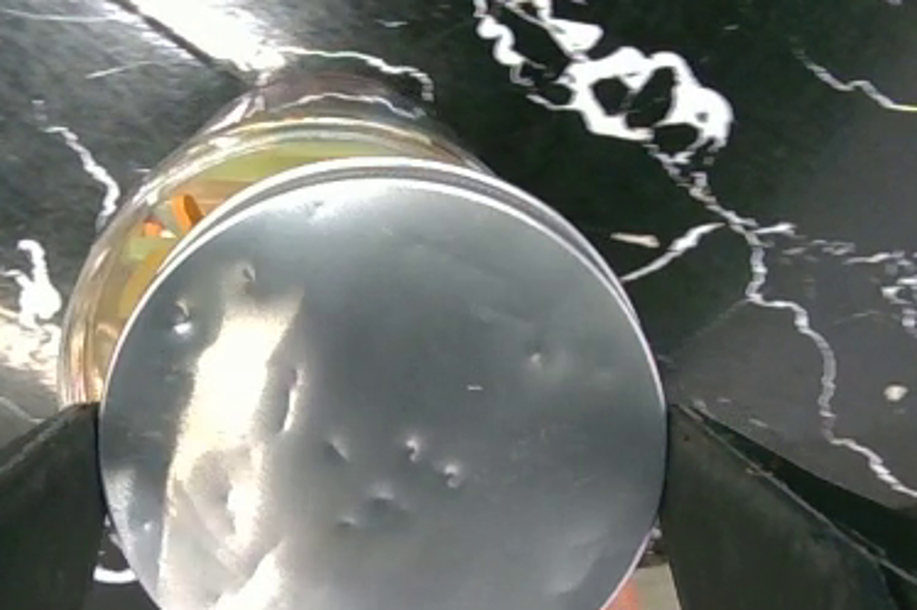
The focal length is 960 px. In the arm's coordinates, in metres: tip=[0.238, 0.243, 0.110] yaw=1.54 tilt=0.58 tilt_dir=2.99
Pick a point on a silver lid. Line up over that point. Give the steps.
Silver lid: pixel (386, 405)
Where the gripper would land: (380, 429)
Gap right in the image ≈ 0.000 m
Gap up in the image ≈ 0.009 m
Image right, in the arm's axes = (cos(yaw), sin(yaw)) = (cos(1.54), sin(1.54)) = (0.031, 1.000)
Image up, in the arm's axes = (-sin(yaw), cos(yaw)) = (-1.000, 0.031)
Move = gap right × image right + gap up × image up = 0.000 × (0.031, 1.000) + 0.009 × (-1.000, 0.031) = (-0.009, 0.000) m
Target = tip + move = (0.238, 0.243) + (-0.009, 0.000) = (0.229, 0.243) m
Length of the move = √((-0.009)² + 0.000²) = 0.009 m
Lined up already (within 0.02 m)? 0.009 < 0.02, so yes
